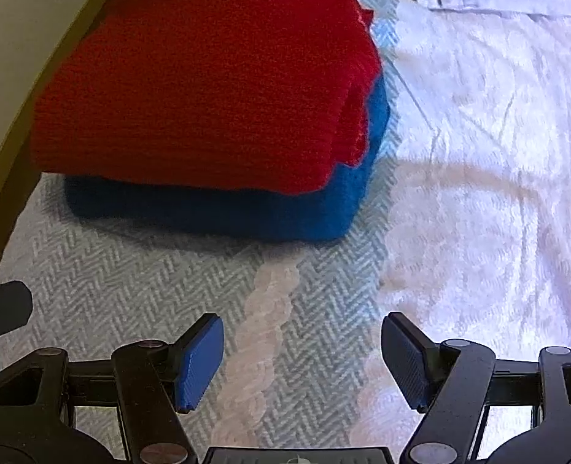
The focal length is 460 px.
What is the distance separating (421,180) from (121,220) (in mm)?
286

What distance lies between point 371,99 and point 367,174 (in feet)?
0.227

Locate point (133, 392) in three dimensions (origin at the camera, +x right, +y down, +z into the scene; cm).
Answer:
(-2.7, 2.9, 7.6)

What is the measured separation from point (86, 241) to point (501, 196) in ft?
1.292

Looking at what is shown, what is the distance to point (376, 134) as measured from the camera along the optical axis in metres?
0.402

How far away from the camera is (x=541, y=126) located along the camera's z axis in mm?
417

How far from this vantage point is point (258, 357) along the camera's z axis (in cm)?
34.8

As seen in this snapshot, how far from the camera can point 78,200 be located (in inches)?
16.50

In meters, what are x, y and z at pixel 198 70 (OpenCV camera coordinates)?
(-0.066, -0.121, 0.327)

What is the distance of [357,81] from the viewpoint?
0.328 meters

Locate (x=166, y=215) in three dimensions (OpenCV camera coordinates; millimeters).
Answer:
(-106, -14, 400)

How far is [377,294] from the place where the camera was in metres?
0.362

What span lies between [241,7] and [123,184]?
188 millimetres

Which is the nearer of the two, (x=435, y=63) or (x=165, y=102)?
(x=165, y=102)

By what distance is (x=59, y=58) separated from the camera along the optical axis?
1387 millimetres

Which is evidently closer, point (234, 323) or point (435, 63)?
point (234, 323)

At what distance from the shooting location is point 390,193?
1.347ft

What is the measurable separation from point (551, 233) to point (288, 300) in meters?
0.244

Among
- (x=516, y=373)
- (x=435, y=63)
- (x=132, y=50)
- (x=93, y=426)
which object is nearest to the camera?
(x=516, y=373)

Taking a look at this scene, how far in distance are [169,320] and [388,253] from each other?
19.2 centimetres

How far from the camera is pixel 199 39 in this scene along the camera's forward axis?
34.7cm

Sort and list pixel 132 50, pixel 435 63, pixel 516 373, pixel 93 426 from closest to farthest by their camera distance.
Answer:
pixel 516 373, pixel 93 426, pixel 132 50, pixel 435 63
